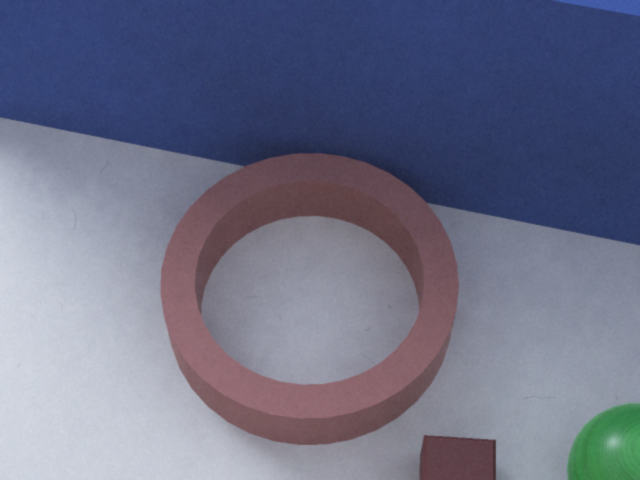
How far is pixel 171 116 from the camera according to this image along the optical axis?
45.0cm

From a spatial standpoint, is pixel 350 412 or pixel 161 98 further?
pixel 161 98

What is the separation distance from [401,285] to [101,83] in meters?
0.127

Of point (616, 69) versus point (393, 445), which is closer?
point (616, 69)

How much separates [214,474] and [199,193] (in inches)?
4.23

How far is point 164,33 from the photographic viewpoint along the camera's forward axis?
0.408m

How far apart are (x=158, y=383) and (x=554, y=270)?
0.472 feet

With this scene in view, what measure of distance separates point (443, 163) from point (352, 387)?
8.8 cm

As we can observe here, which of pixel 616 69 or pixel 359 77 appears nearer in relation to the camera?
pixel 616 69

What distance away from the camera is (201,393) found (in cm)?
41.6

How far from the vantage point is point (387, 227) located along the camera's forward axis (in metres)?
0.442

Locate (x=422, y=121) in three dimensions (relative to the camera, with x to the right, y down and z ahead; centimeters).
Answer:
(3.4, -3.9, 41.7)

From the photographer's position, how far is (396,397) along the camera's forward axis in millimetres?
401

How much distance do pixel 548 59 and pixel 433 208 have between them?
0.321 feet

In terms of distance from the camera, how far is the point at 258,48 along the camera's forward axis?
0.404 metres

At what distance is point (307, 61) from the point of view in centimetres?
40.3

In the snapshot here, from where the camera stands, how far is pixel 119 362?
16.91 inches

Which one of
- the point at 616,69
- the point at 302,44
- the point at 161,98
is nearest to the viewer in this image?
the point at 616,69

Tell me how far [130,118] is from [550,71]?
0.522 ft

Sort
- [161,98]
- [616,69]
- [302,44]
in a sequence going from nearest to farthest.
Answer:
[616,69] < [302,44] < [161,98]

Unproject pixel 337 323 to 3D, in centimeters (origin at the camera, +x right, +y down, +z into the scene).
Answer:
(0.6, 2.9, 43.6)

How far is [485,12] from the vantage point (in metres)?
0.363

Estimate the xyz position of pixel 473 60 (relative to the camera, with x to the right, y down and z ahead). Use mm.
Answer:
(47, -55, 383)
